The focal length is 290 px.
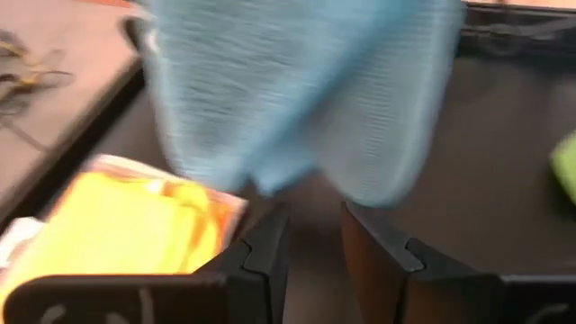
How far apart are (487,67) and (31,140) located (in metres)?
2.094

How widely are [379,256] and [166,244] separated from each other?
21.6cm

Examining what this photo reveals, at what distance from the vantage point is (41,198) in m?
0.315

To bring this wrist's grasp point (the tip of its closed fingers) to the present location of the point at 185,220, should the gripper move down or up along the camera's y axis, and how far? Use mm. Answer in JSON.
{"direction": "down", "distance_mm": 29}

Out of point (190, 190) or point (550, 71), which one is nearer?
point (190, 190)

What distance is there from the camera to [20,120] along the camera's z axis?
5.586 ft

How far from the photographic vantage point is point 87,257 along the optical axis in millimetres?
244

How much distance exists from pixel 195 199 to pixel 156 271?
65 millimetres

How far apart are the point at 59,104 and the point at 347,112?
2193 millimetres

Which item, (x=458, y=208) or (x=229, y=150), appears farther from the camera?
(x=458, y=208)

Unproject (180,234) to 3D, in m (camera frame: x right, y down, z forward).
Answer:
(-0.092, 0.059, 0.244)

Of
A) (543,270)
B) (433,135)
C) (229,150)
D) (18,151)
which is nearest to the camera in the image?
(229,150)

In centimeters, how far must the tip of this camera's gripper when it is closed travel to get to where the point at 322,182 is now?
17.9

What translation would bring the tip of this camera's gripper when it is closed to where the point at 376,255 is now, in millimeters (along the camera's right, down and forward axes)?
(12, 4, -37)

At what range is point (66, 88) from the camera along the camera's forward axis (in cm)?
181.8

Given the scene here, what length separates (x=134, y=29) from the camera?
17.34 inches

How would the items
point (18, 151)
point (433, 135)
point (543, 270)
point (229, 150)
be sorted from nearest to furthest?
point (229, 150)
point (543, 270)
point (433, 135)
point (18, 151)

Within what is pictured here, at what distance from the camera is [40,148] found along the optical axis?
1562 millimetres

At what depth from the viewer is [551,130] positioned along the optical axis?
288mm

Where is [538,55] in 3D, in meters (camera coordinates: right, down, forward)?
(0.288, -0.126, 0.333)

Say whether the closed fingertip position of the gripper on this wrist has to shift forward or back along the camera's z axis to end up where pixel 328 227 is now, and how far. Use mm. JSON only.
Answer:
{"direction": "forward", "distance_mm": 151}

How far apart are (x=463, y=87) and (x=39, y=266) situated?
1.490 feet

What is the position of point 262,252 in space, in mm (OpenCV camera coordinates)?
(-6, 20, 66)

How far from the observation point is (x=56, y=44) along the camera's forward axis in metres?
2.106

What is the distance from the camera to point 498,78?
1.086 feet

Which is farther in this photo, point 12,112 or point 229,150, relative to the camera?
point 12,112

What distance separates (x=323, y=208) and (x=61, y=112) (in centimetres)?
201.9
